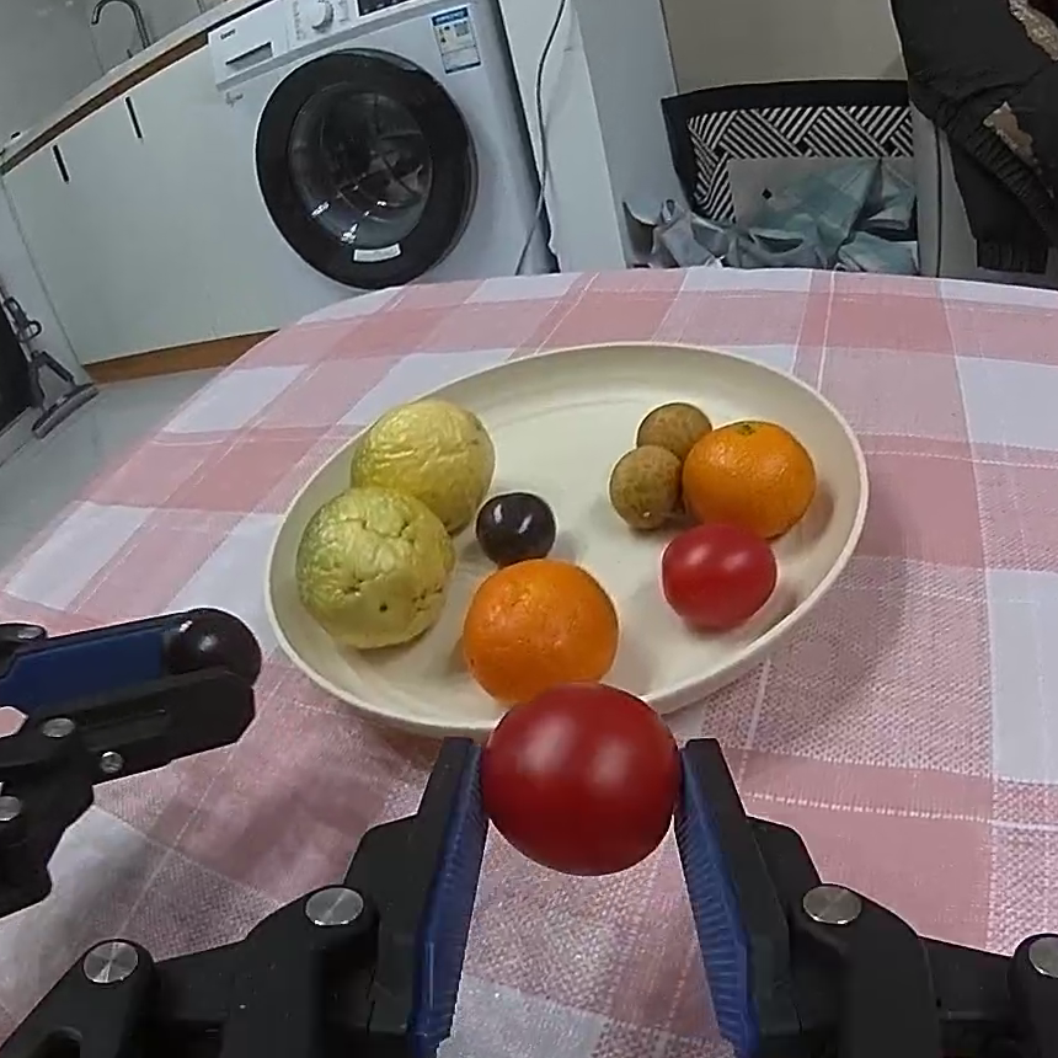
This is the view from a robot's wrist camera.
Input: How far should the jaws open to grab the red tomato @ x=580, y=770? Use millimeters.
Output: 30 millimeters
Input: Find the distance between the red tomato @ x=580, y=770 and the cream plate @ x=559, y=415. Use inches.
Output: 8.8 inches
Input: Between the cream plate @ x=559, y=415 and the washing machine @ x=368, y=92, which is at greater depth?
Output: The washing machine
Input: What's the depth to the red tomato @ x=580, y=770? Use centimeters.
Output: 10.6 centimeters
